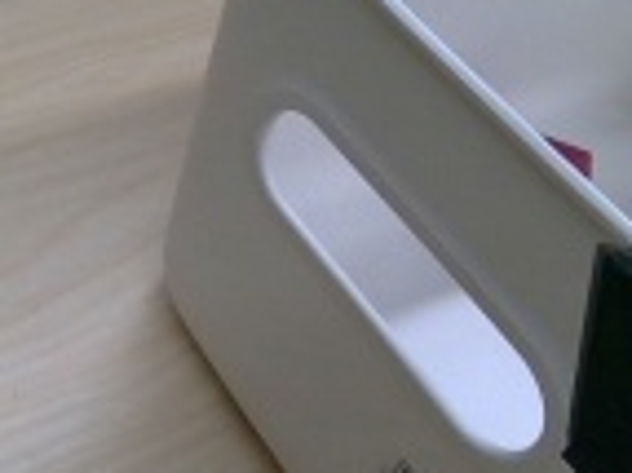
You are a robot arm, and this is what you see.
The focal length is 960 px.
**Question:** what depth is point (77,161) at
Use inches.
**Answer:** The camera is 12.7 in from point (77,161).

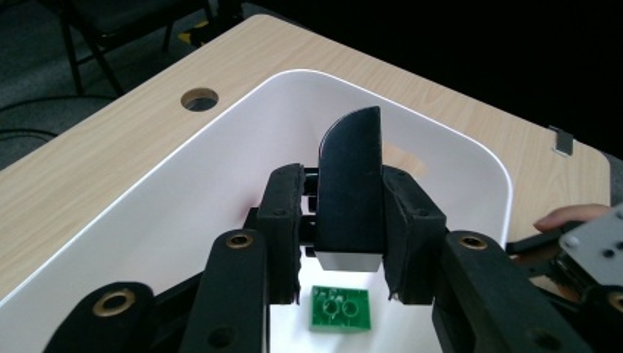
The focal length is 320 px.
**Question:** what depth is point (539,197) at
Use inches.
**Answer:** The camera is 15.0 in from point (539,197).

